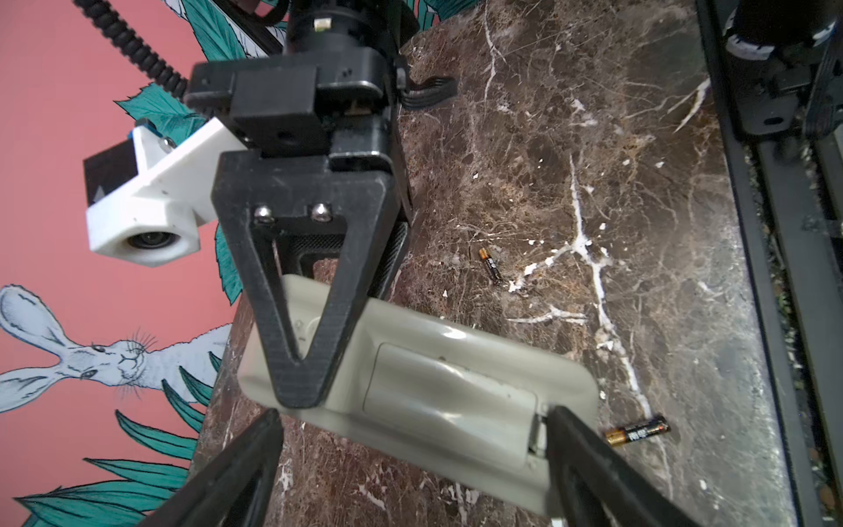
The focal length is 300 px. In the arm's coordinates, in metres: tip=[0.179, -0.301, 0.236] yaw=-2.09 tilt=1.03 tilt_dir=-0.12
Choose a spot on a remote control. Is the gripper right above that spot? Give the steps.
Remote control: at (455, 384)
Spot straight below the gripper: (420, 424)
Error right in the picture ~ 0.013 m
Error up in the picture ~ 0.012 m
Picture right, in the arm's axes = (cos(yaw), sin(yaw)) = (cos(-2.09), sin(-2.09)) = (-0.496, -0.868)
Picture up, in the arm's axes = (-sin(yaw), cos(yaw)) = (0.868, -0.496)
Move = error right * picture right + error up * picture up = 0.013 * (-0.496, -0.868) + 0.012 * (0.868, -0.496) = (0.004, -0.017) m
Goal = tip + move = (0.179, -0.301) + (0.004, -0.017) = (0.183, -0.318) m
Distance to move = sqrt(0.004**2 + (-0.017)**2) = 0.017 m
Lined up (within 0.02 m)? 0.017 < 0.02, so yes
